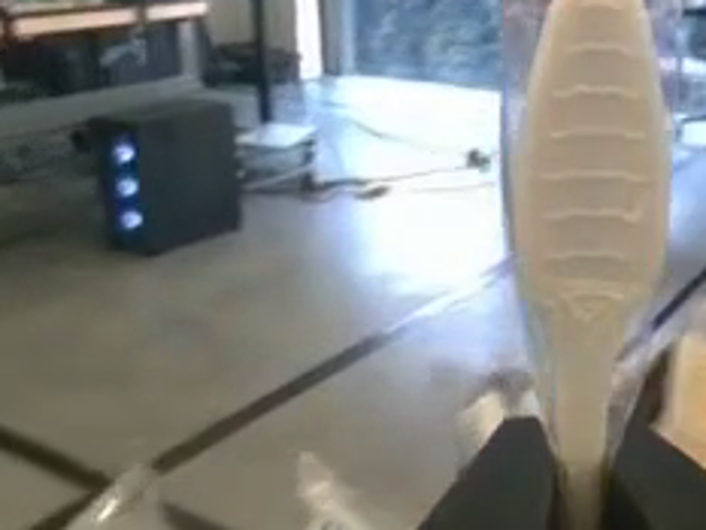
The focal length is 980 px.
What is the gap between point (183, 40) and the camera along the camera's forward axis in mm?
4246

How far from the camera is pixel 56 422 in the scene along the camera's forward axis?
8.403ft

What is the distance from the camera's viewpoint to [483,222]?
391.6cm

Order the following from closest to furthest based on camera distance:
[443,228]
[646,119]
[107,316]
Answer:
1. [646,119]
2. [107,316]
3. [443,228]

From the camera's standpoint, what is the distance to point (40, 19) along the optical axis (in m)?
3.552

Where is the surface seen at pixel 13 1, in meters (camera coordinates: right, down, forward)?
(-1.215, -0.958, 3.756)

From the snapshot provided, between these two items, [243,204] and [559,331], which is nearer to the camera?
[559,331]

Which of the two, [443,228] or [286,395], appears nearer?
[286,395]

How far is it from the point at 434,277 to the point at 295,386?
87.8 centimetres

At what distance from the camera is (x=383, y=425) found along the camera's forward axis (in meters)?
2.415

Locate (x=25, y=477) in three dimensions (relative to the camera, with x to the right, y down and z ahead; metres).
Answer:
(-0.725, 0.478, 2.314)

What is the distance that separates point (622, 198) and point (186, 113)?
3.770 metres

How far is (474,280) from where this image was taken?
3306mm

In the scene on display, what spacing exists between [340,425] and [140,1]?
7.329 feet

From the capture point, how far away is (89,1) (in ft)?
12.787

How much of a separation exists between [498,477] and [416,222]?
3894 mm

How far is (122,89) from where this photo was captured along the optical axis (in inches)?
159.45
